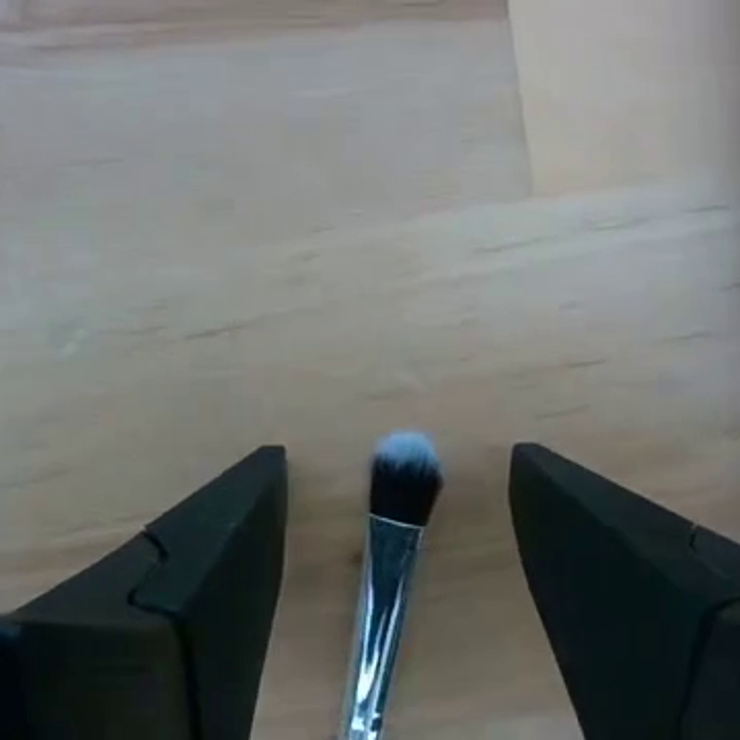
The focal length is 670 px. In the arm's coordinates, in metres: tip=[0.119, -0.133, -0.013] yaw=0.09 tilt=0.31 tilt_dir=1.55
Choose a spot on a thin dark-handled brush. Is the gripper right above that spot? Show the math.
Thin dark-handled brush: pixel (391, 556)
Spot straight below the gripper: (410, 471)
Error right in the image ≈ -0.003 m
Error up in the image ≈ -0.015 m
Image right, in the arm's axes = (cos(yaw), sin(yaw)) = (cos(0.09), sin(0.09)) = (0.996, 0.090)
Image up, in the arm's axes = (-sin(yaw), cos(yaw)) = (-0.090, 0.996)
Move = error right · image right + error up · image up = -0.003 · (0.996, 0.090) + (-0.015) · (-0.090, 0.996) = (-0.002, -0.015) m
Target = tip + move = (0.119, -0.133) + (-0.002, -0.015) = (0.117, -0.148) m
Distance to move = √((-0.002)² + (-0.015)²) = 0.015 m
Lined up (within 0.02 m)? 0.015 < 0.02, so yes
